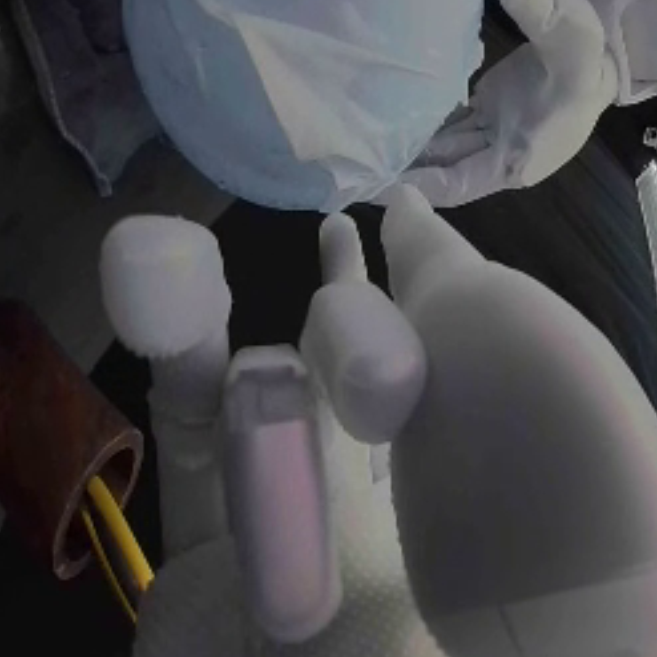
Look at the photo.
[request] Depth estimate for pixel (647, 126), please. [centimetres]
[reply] 166.4 cm
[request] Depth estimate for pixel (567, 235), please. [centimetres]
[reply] 116.8 cm
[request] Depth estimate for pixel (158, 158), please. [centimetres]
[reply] 25.8 cm
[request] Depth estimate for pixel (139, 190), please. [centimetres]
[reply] 25.8 cm
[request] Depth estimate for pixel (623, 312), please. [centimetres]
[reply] 109.6 cm
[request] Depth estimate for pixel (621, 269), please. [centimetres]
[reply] 121.6 cm
